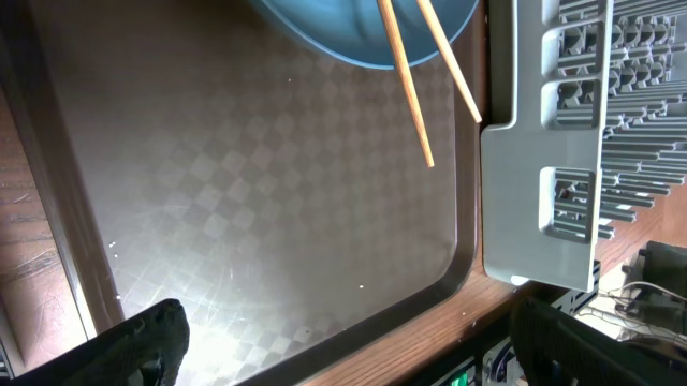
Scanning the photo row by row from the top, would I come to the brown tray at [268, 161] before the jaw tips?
Yes

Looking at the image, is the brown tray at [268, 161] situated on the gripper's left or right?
Left

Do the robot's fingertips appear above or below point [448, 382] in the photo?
Above

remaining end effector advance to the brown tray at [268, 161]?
About 5.2 inches

